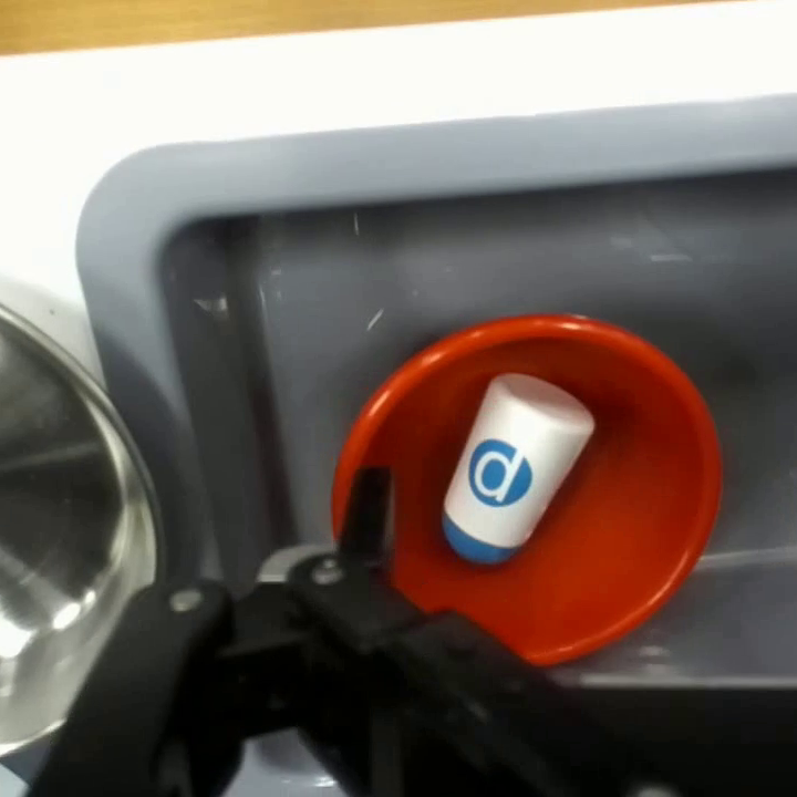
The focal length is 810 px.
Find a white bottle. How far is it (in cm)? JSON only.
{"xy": [532, 427], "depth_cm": 22.1}
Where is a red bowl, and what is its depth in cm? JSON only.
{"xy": [602, 566], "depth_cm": 25.1}
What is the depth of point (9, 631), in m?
0.20
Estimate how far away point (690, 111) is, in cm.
17.0
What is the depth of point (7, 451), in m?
0.18
